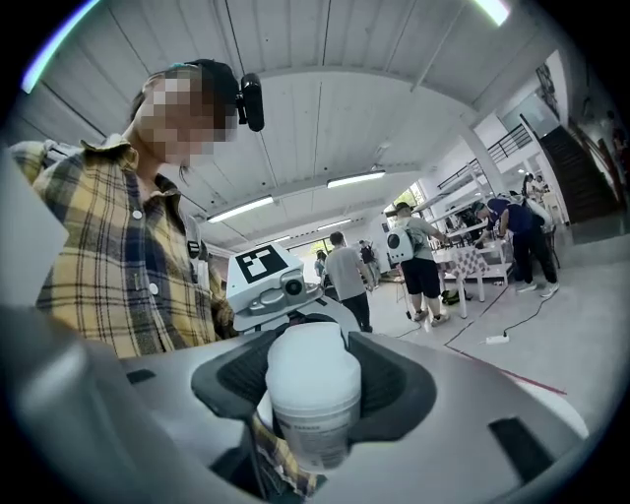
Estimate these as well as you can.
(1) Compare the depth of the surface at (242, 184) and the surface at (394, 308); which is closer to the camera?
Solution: The surface at (242, 184).
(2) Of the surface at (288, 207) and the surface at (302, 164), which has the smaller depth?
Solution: The surface at (302, 164).
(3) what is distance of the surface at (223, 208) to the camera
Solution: 2.49 meters.
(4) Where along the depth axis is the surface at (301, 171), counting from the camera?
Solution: 2.34 meters.
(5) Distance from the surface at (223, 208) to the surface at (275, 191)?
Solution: 1.04 meters.
